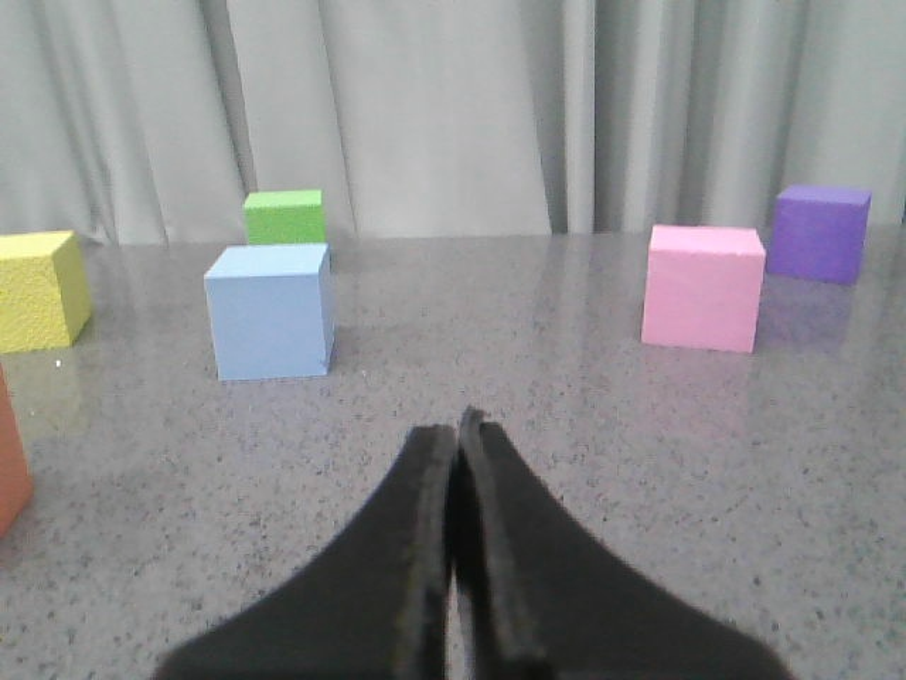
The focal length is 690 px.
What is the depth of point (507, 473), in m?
0.099
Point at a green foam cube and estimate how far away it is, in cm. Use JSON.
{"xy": [283, 217], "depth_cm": 55.1}
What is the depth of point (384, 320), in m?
0.478
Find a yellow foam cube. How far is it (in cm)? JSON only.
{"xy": [38, 288], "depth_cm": 42.9}
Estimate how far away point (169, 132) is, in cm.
65.5
